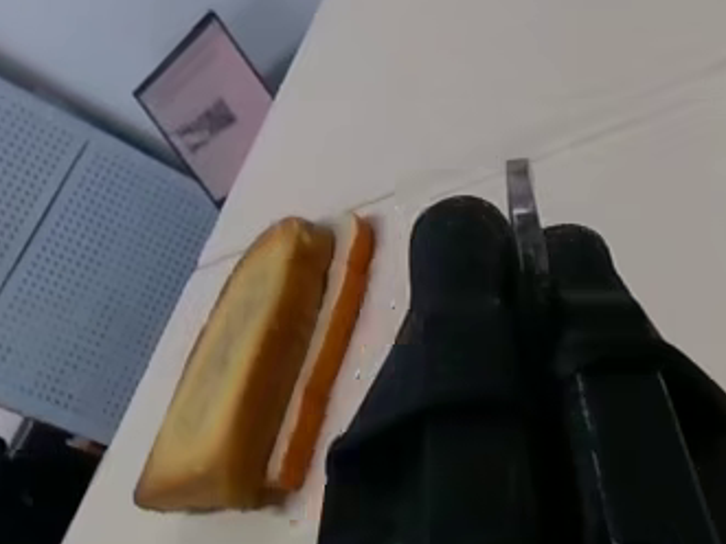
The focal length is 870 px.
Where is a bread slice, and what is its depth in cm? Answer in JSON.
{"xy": [207, 457], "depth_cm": 36.1}
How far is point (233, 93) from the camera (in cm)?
106.2
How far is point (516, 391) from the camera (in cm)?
6.7
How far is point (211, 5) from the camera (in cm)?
108.6
